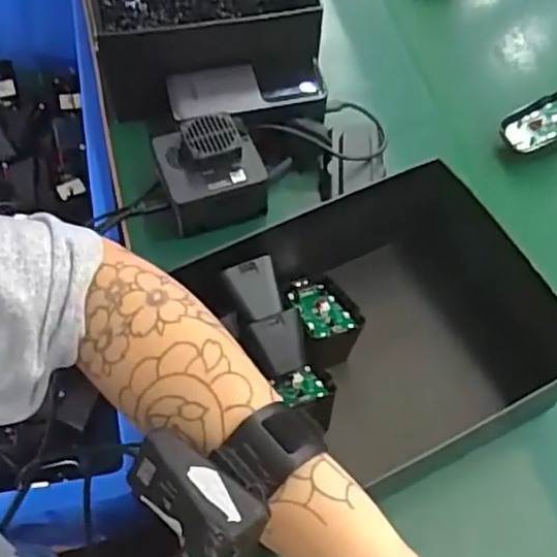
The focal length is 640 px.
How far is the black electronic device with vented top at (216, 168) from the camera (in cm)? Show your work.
Edge pixels: (194, 118), (230, 225)
True size ≈ 9.1 cm
Size in pixels = √((230 − 194)² + (225 − 118)²) = 113 px
Depth = focal length × true size / size in pixels = 640 × 9.1 / 113 = 51.5 cm
